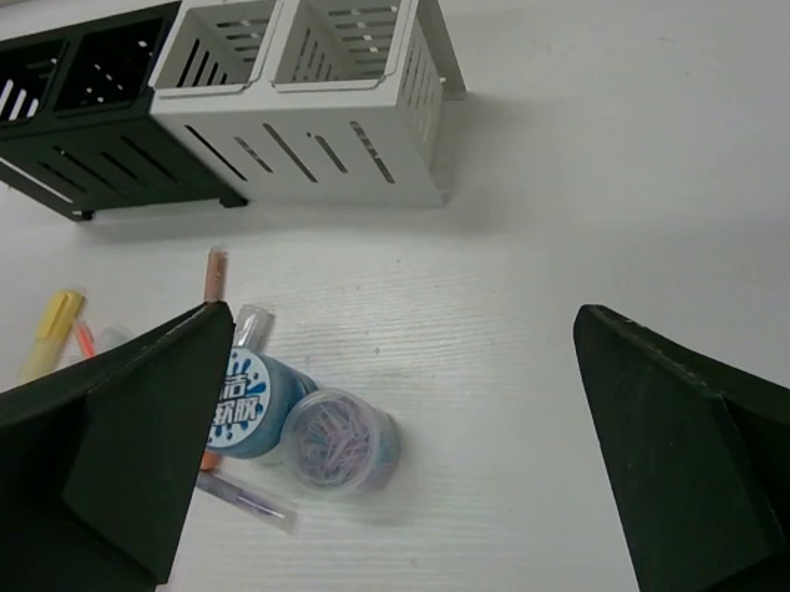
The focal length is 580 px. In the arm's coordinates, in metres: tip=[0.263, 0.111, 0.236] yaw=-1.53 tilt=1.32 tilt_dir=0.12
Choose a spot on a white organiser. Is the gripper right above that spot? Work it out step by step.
White organiser: at (304, 90)
Going straight down, the gripper lands at: (516, 434)
Offset right in the picture: about -0.095 m
Offset up in the picture: about 0.183 m
Picture right, in the arm's axes = (cos(yaw), sin(yaw)) = (cos(-1.53), sin(-1.53)) = (0.041, -0.999)
Picture up, in the arm's axes = (-sin(yaw), cos(yaw)) = (0.999, 0.041)
Move = offset right * picture right + offset up * picture up = -0.095 * (0.041, -0.999) + 0.183 * (0.999, 0.041) = (0.179, 0.102) m
Goal = tip + move = (0.263, 0.111) + (0.179, 0.102) = (0.442, 0.213) m
Distance to move = sqrt(0.179^2 + 0.102^2) = 0.206 m
Lined up (within 0.02 m)? 0.206 >= 0.02, so no
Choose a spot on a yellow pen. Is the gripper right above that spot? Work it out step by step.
Yellow pen: at (65, 304)
Going straight down, the gripper lands at: (516, 434)
Offset right in the picture: about -0.366 m
Offset up in the picture: about 0.113 m
Picture right, in the arm's axes = (cos(yaw), sin(yaw)) = (cos(-1.53), sin(-1.53)) = (0.041, -0.999)
Picture up, in the arm's axes = (-sin(yaw), cos(yaw)) = (0.999, 0.041)
Move = offset right * picture right + offset up * picture up = -0.366 * (0.041, -0.999) + 0.113 * (0.999, 0.041) = (0.098, 0.370) m
Goal = tip + move = (0.263, 0.111) + (0.098, 0.370) = (0.361, 0.481) m
Distance to move = sqrt(0.098^2 + 0.370^2) = 0.383 m
Lined up (within 0.02 m)? 0.383 >= 0.02, so no
